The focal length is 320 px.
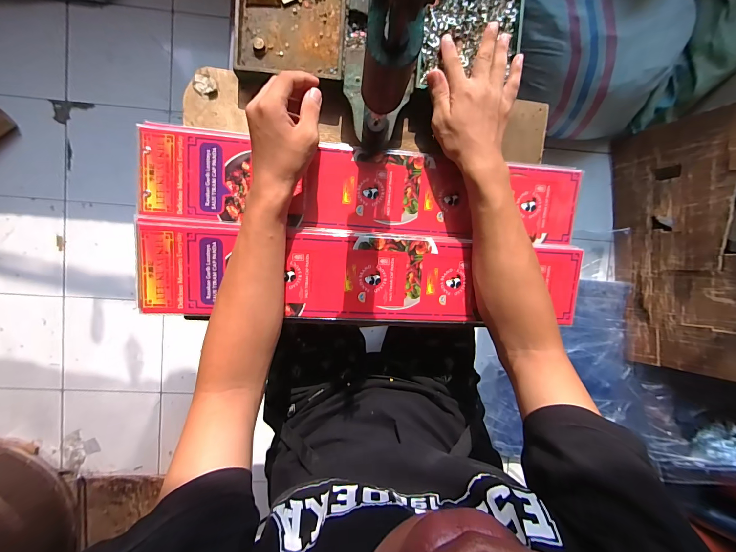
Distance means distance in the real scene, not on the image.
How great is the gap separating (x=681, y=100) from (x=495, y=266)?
1.276 meters

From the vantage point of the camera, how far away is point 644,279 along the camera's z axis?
1.175 meters

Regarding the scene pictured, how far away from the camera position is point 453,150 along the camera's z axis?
0.388 metres

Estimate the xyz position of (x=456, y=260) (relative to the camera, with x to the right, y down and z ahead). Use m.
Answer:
(0.120, -0.021, 0.435)

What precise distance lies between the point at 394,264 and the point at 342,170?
14.0 centimetres

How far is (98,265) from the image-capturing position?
3.664 ft

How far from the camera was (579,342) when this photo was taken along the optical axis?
119.5 cm

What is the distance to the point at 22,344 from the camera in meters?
1.136

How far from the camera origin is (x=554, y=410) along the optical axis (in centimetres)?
32.5

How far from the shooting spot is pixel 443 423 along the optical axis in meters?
0.489

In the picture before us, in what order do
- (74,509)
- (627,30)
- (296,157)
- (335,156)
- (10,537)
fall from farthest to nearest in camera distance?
(74,509) > (10,537) > (627,30) > (335,156) > (296,157)

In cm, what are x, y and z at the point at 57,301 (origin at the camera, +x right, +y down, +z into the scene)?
(-108.3, 9.0, 112.6)

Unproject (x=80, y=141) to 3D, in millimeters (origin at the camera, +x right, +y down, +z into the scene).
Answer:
(-982, -459, 1102)

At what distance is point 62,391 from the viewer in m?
1.146

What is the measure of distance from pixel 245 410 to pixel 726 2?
5.481 ft

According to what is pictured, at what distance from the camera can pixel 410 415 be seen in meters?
0.477

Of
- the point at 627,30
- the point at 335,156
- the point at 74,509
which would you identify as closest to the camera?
the point at 335,156

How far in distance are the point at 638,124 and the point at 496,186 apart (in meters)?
1.177

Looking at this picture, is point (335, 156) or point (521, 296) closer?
point (521, 296)

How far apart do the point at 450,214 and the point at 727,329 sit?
1.209m

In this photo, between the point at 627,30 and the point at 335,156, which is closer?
the point at 335,156

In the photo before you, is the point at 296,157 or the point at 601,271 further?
the point at 601,271

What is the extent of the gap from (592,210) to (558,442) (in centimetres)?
125.8
